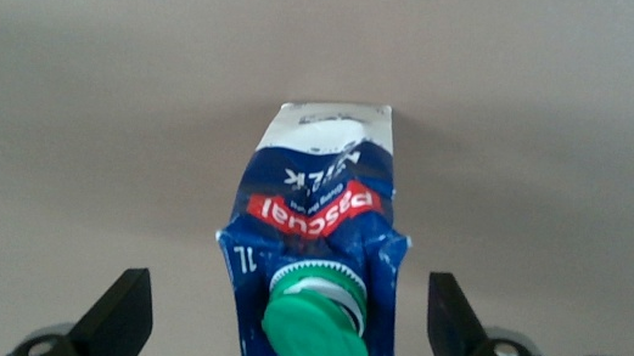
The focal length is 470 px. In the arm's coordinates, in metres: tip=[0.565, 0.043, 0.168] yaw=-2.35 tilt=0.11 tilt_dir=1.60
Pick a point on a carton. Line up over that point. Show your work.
Carton: at (317, 197)
Where the gripper would land: (294, 283)
Gap right in the picture: about 0.006 m
Gap up in the picture: about 0.024 m
Picture right, in the arm's axes = (cos(yaw), sin(yaw)) = (cos(-2.35), sin(-2.35)) = (-0.703, -0.711)
Picture up, in the arm's axes = (-sin(yaw), cos(yaw)) = (0.711, -0.703)
Move = gap right * picture right + gap up * picture up = 0.006 * (-0.703, -0.711) + 0.024 * (0.711, -0.703) = (0.013, -0.021) m
Target = tip + move = (0.565, 0.043) + (0.013, -0.021) = (0.578, 0.022) m
Distance to move = sqrt(0.013^2 + (-0.021)^2) = 0.025 m
Lined up to begin with (within 0.02 m)? 0.025 >= 0.02, so no
